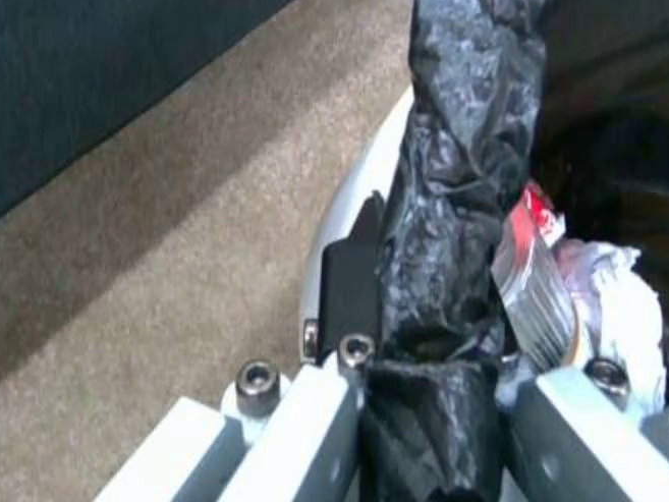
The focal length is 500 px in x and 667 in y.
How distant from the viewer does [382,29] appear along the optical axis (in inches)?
24.88

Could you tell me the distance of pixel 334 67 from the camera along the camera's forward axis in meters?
0.588

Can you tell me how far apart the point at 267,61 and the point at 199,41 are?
28.8 centimetres

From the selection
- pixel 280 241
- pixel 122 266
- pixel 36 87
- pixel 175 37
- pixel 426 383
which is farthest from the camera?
pixel 280 241

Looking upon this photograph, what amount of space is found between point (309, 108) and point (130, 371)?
278 millimetres

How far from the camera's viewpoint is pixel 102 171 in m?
0.464

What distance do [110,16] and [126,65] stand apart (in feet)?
0.092

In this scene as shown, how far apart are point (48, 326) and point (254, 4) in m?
0.268

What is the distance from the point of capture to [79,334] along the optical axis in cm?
41.6

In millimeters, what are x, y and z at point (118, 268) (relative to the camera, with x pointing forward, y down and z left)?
(442, 11, 190)

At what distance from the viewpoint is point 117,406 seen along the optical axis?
0.409 m

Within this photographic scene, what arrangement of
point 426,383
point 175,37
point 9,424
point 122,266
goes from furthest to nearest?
point 122,266 → point 9,424 → point 175,37 → point 426,383

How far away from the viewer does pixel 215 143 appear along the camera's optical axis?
0.508 metres

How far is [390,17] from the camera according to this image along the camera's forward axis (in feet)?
2.112

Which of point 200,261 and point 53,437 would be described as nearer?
point 53,437

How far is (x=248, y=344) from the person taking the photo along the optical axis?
457 millimetres

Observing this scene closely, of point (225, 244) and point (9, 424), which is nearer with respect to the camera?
point (9, 424)

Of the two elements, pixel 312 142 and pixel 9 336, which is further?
pixel 312 142

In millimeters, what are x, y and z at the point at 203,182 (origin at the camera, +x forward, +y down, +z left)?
(491, -51, 129)

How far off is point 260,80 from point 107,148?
0.168 m

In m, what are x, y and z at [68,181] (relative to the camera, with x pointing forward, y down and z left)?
(0.451, -0.047, 0.240)

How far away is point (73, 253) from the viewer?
1.426ft
